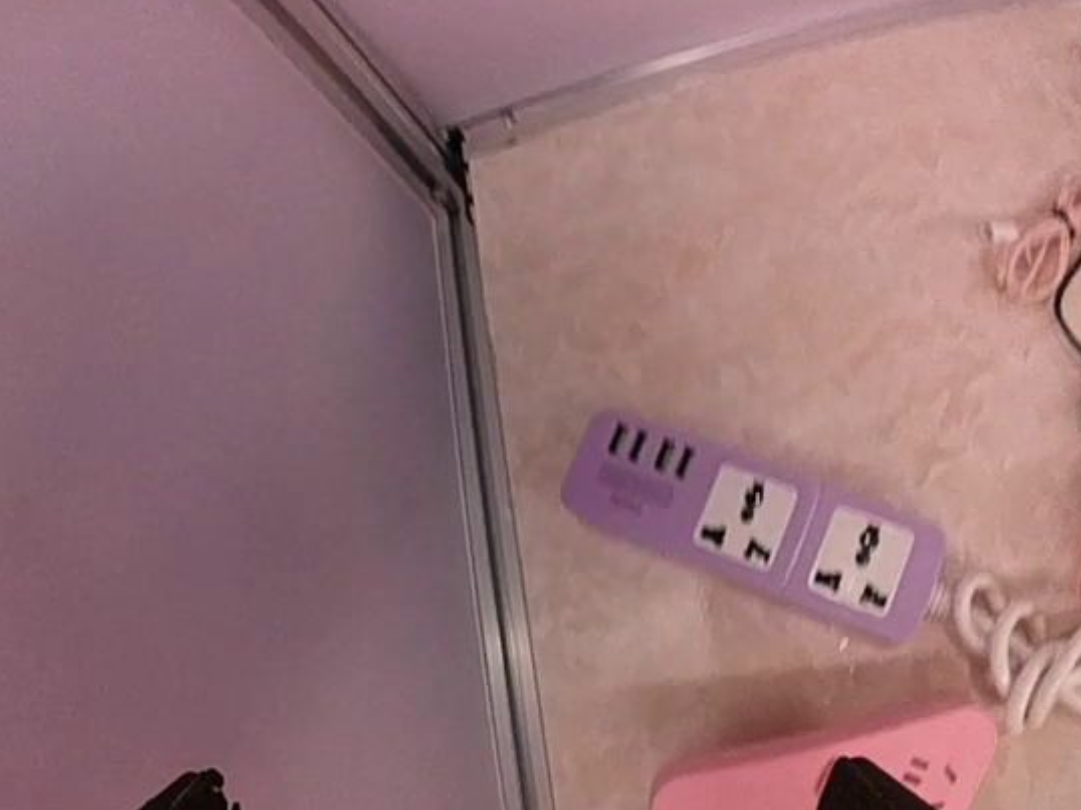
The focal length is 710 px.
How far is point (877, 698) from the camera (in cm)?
25.4
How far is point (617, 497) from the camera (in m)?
0.290
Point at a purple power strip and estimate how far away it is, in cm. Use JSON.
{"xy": [848, 559], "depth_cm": 24.7}
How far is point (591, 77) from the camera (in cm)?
40.1
